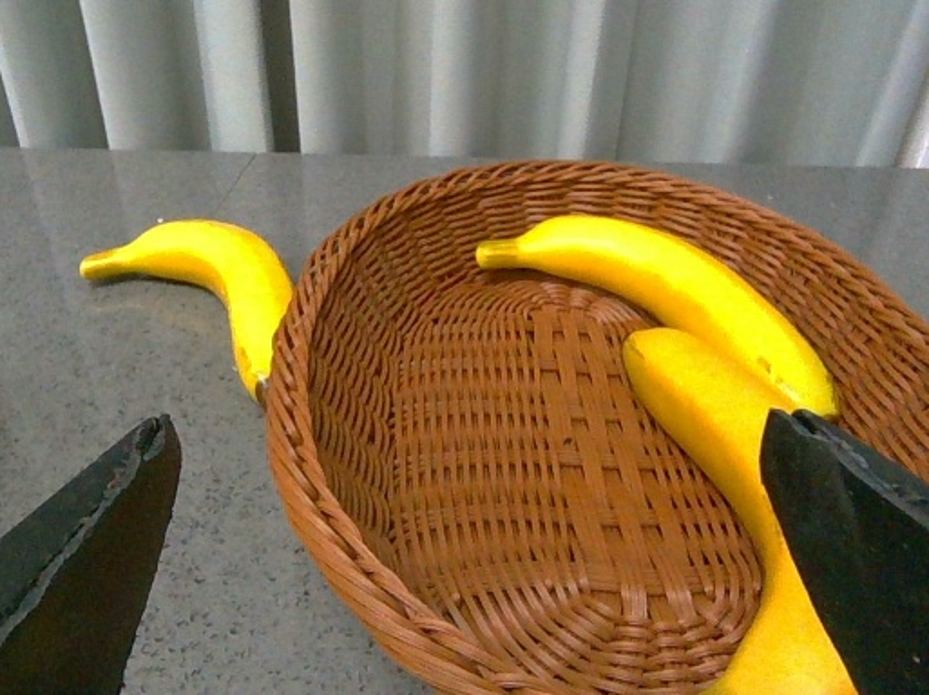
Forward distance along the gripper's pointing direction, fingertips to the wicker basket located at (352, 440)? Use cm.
13.7 centimeters.
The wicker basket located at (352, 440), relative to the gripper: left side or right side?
Left, no doubt.
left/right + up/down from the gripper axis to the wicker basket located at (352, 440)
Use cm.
It's 2.4 centimeters left and 13.2 centimeters down.
